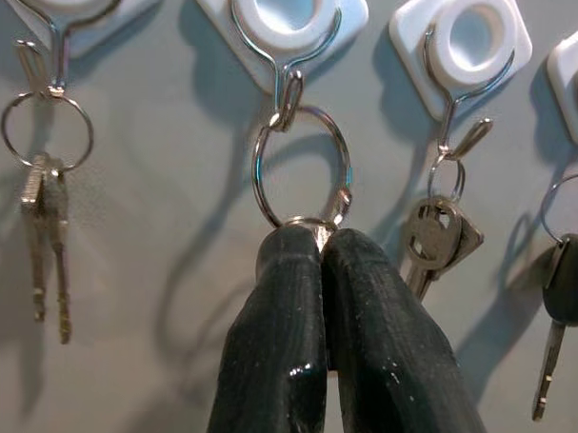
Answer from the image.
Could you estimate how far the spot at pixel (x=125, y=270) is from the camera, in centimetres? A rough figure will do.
12
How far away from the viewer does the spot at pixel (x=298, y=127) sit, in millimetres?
122
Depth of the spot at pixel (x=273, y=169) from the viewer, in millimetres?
124
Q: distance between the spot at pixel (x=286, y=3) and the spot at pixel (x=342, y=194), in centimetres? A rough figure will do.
6
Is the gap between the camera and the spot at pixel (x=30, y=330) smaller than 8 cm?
no
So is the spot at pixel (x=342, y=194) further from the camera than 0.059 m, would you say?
yes
